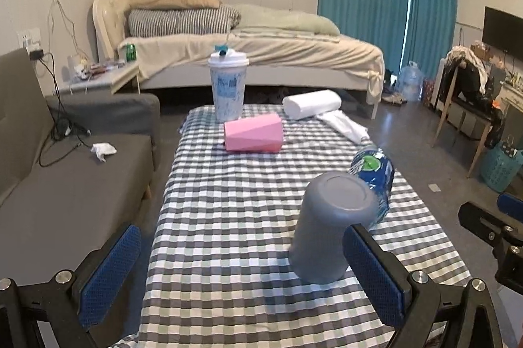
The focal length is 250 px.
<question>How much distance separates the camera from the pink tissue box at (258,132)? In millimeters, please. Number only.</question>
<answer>405</answer>
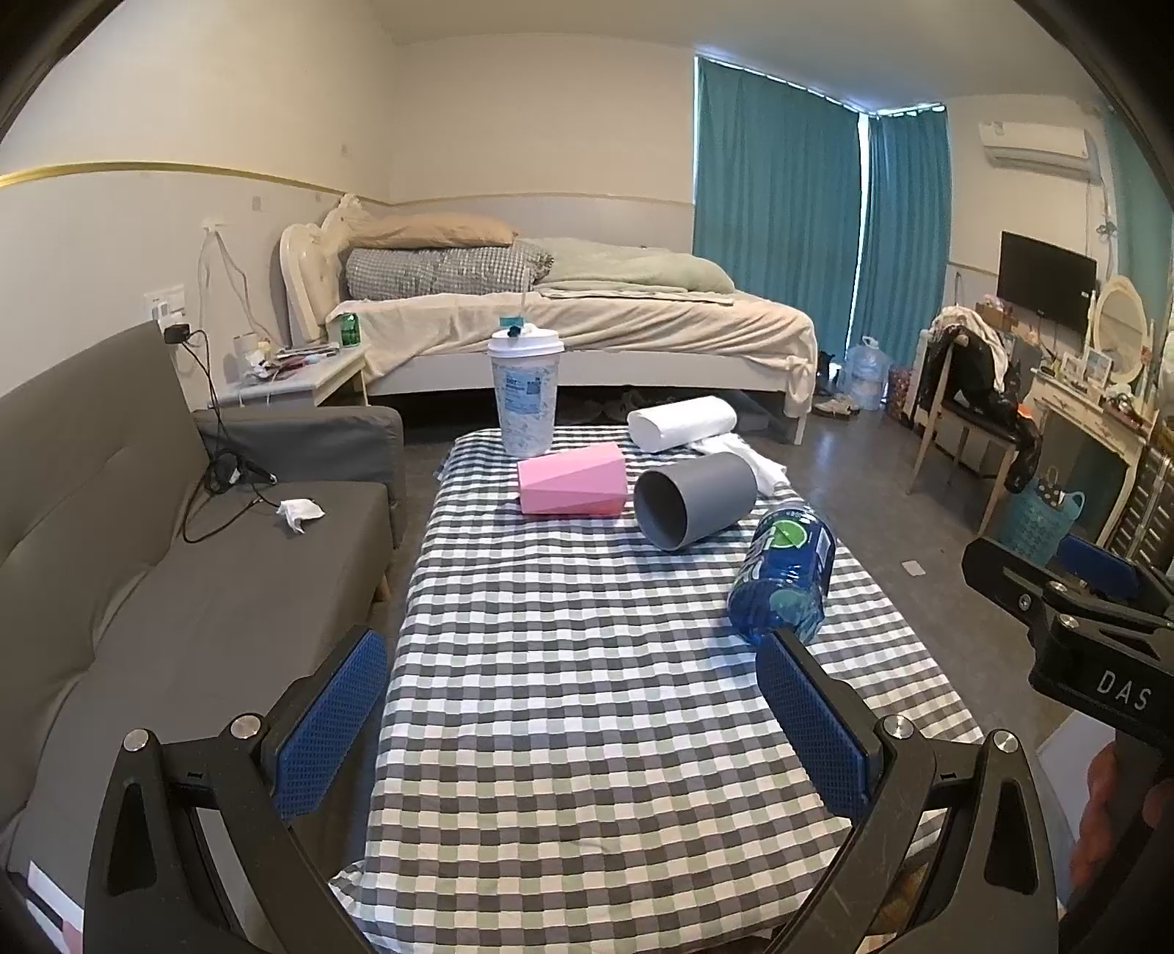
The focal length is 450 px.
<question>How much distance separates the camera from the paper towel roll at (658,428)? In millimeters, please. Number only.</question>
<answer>531</answer>
